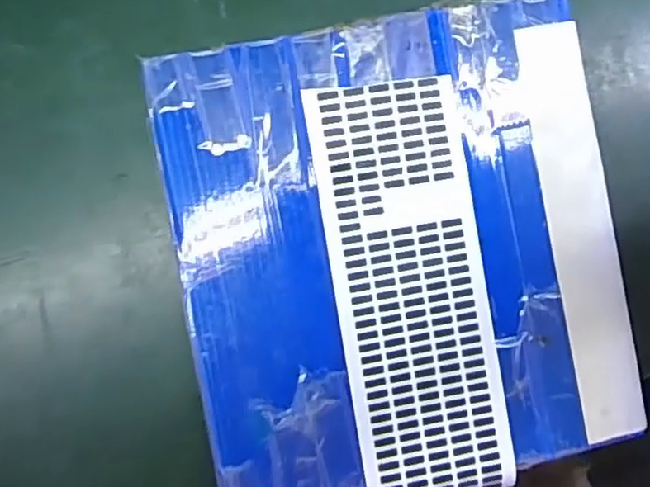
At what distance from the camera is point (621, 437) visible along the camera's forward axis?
28.7 cm

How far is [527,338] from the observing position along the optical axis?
0.283 metres

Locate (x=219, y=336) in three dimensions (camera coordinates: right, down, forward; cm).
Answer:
(-4.3, 3.8, 27.9)

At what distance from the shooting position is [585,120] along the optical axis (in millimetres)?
281

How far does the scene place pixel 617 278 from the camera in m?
0.286

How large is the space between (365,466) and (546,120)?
0.561 feet

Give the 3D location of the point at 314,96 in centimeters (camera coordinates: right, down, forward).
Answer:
(-0.4, -6.2, 27.1)

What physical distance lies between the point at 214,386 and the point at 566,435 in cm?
15.7

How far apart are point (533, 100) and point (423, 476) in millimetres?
172

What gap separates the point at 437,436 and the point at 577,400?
0.067 m

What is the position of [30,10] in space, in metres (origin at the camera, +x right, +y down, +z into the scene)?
(-0.118, -0.095, 0.272)

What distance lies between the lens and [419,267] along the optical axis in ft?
0.907

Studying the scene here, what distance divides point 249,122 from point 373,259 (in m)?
0.078

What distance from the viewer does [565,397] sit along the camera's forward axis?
0.286m

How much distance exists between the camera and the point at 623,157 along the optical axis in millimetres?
286

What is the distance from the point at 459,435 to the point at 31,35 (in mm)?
245

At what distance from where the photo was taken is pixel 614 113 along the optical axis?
11.23 inches

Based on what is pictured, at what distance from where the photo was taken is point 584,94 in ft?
0.922
